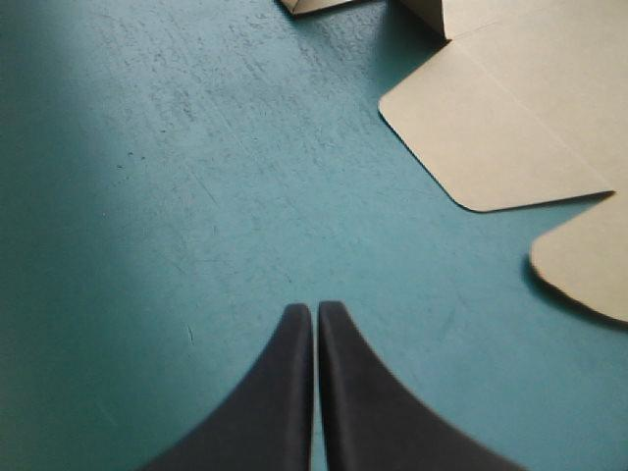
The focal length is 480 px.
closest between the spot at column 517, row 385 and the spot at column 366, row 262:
the spot at column 517, row 385
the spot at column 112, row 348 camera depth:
26.6 cm
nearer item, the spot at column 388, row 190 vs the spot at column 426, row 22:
the spot at column 388, row 190
